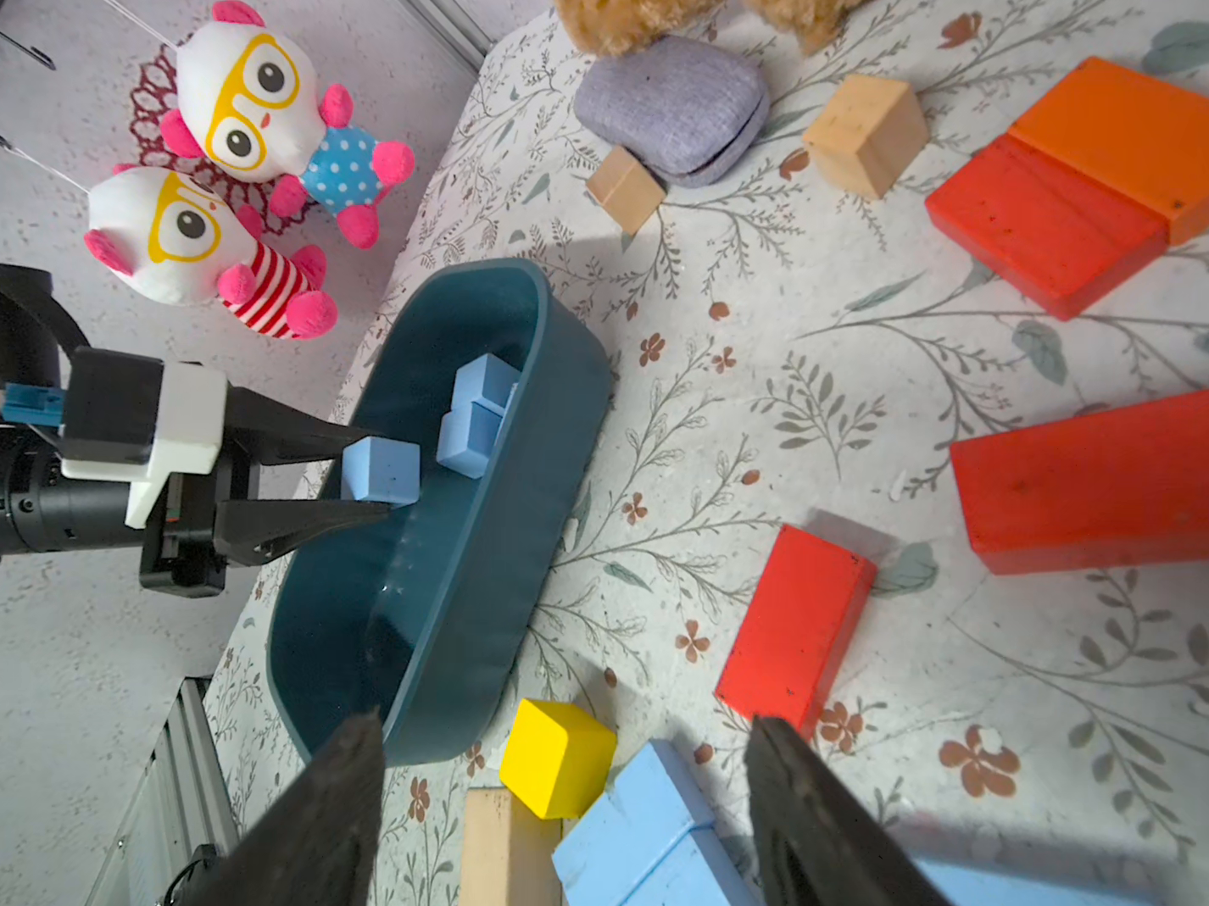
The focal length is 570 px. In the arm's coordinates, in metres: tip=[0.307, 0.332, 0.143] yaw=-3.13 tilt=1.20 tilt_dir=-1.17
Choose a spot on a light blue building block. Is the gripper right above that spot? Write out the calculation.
Light blue building block: at (377, 462)
Going straight down, the gripper lands at: (857, 787)
Error right in the picture ~ -0.164 m
Error up in the picture ~ 0.130 m
Picture right, in the arm's axes = (cos(yaw), sin(yaw)) = (cos(-3.13), sin(-3.13)) = (-1.000, -0.012)
Picture up, in the arm's axes = (-sin(yaw), cos(yaw)) = (0.012, -1.000)
Move = error right * picture right + error up * picture up = -0.164 * (-1.000, -0.012) + 0.130 * (0.012, -1.000) = (0.166, -0.128) m
Target = tip + move = (0.307, 0.332) + (0.166, -0.128) = (0.473, 0.204) m
Distance to move = sqrt(0.166**2 + (-0.128)**2) = 0.210 m
Lined up (within 0.02 m)? 0.210 >= 0.02, so no
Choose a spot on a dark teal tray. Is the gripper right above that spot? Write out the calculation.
Dark teal tray: at (411, 596)
Going straight down, the gripper lands at: (857, 787)
Error right in the picture ~ -0.249 m
Error up in the picture ~ 0.105 m
Picture right, in the arm's axes = (cos(yaw), sin(yaw)) = (cos(-3.13), sin(-3.13)) = (-1.000, -0.012)
Picture up, in the arm's axes = (-sin(yaw), cos(yaw)) = (0.012, -1.000)
Move = error right * picture right + error up * picture up = -0.249 * (-1.000, -0.012) + 0.105 * (0.012, -1.000) = (0.250, -0.102) m
Target = tip + move = (0.307, 0.332) + (0.250, -0.102) = (0.557, 0.230) m
Distance to move = sqrt(0.250**2 + (-0.102)**2) = 0.270 m
Lined up (within 0.02 m)? 0.270 >= 0.02, so no
